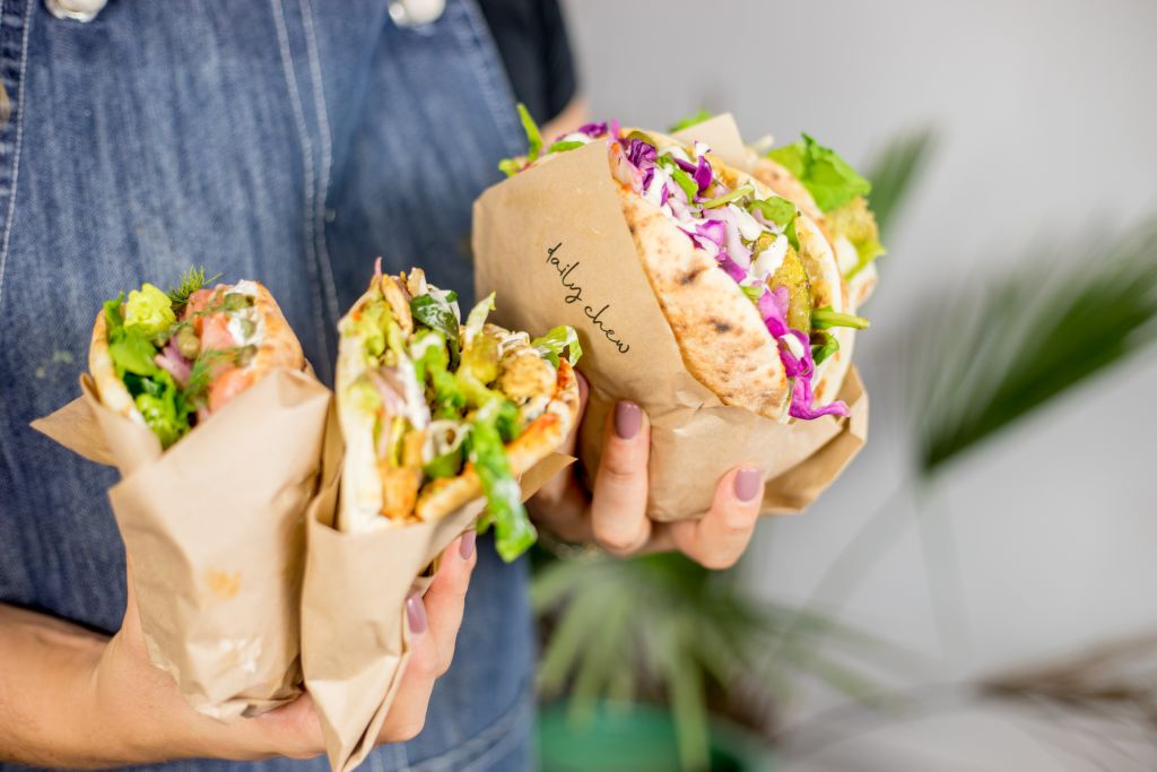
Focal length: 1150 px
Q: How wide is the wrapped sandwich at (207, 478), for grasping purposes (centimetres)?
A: Approximately 6.7 centimetres
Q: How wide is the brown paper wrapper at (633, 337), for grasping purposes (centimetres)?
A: Approximately 11.6 centimetres
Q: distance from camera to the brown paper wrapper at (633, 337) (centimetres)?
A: Approximately 40.6 centimetres
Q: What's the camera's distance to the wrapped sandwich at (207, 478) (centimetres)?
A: Approximately 32.5 centimetres
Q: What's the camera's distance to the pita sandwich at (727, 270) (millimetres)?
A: Approximately 411 millimetres
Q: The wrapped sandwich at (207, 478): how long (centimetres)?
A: Approximately 13.1 centimetres
